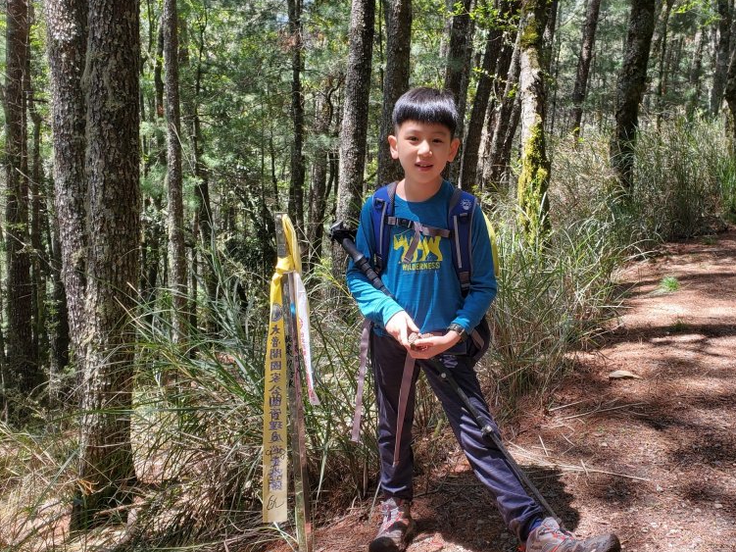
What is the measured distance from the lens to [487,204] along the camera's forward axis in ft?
22.8

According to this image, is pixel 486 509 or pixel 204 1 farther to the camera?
pixel 204 1

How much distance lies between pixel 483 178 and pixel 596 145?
210cm

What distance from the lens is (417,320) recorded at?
2342mm

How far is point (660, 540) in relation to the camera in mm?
2273

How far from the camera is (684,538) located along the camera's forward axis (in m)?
2.26

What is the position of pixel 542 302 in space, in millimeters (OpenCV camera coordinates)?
(1140, 173, 3893)

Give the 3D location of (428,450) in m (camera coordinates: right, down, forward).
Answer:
(0.32, 0.92, 3.14)

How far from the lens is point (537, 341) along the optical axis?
12.2ft

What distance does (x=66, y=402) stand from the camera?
4026mm

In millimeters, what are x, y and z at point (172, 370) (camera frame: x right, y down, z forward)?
(-945, 463, 3044)

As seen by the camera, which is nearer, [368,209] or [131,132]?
[368,209]

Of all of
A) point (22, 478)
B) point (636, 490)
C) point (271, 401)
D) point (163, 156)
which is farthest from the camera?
point (163, 156)

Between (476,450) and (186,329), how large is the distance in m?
1.64

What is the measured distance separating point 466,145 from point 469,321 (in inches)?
348

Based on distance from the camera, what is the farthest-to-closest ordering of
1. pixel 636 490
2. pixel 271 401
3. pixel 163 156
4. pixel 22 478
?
pixel 163 156
pixel 22 478
pixel 636 490
pixel 271 401

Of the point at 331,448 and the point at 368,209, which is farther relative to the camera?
the point at 331,448

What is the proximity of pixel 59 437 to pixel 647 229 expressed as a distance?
237 inches

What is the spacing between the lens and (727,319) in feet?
14.7

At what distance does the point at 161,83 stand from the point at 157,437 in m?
17.0

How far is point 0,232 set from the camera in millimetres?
15258

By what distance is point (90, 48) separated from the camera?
3.96 meters

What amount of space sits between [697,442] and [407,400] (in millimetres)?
1649
